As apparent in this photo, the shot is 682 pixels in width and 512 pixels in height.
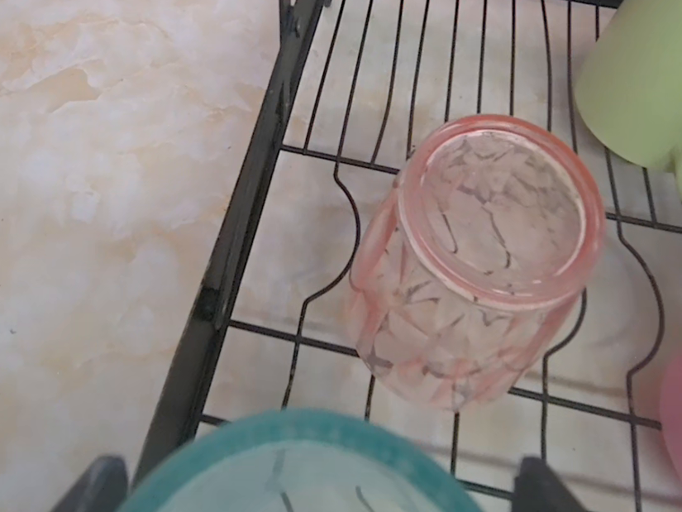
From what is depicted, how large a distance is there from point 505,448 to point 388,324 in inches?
3.39

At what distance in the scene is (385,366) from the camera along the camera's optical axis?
227mm

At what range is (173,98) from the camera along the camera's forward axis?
318 mm

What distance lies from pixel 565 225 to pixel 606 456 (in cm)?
12.2

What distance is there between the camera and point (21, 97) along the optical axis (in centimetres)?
31.0

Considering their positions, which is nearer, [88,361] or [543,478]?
[543,478]

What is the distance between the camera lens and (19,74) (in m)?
0.316

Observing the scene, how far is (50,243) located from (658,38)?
0.304 meters

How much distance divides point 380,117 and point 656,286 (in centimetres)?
16.2

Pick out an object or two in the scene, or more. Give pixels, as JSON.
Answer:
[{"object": "clear pink cup", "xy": [474, 270]}]

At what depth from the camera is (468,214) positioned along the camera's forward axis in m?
0.175

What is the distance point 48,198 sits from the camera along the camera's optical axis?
287 millimetres

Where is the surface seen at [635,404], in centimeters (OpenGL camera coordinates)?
(12.7, -5.8, -25.9)

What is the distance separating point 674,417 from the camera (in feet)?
0.777

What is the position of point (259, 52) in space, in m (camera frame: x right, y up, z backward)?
(-0.052, 0.121, -0.337)

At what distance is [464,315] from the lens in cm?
17.3

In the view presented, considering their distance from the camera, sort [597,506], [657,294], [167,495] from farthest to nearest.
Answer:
[657,294] → [597,506] → [167,495]

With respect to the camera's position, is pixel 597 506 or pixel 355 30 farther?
pixel 355 30
